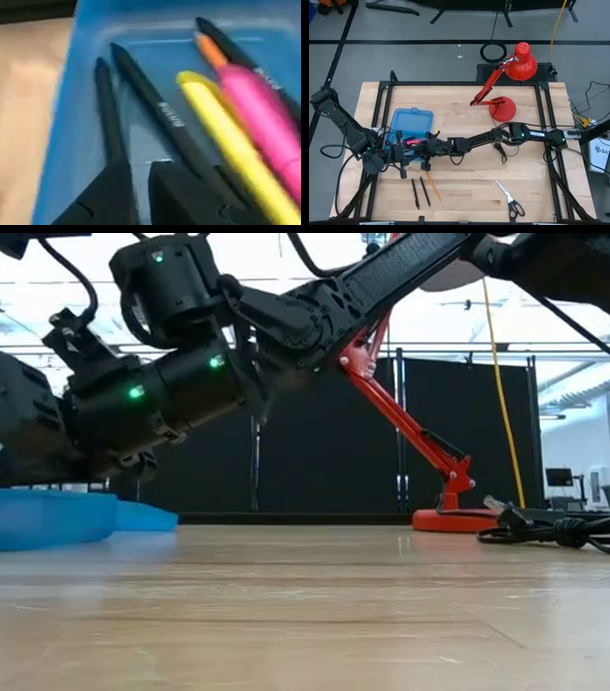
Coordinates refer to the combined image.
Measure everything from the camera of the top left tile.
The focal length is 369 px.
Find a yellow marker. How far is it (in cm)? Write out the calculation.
Pixel: (234, 144)
Edge pixels: (230, 171), (258, 152)
Size in the image = sqrt((258 - 230)^2 + (171 - 152)^2) = 34 px
Actual size: about 1.4 cm
Depth = focal length * actual size / size in the image = 369 * 1.4 / 34 = 15.2 cm
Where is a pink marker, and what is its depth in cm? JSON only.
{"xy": [280, 133], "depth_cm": 15.6}
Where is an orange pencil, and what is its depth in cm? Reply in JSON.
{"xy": [207, 45], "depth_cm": 21.6}
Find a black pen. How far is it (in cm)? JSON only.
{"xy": [104, 122], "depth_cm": 18.0}
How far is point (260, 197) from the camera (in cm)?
13.9
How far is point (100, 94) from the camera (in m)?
0.195
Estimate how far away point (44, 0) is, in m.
0.260
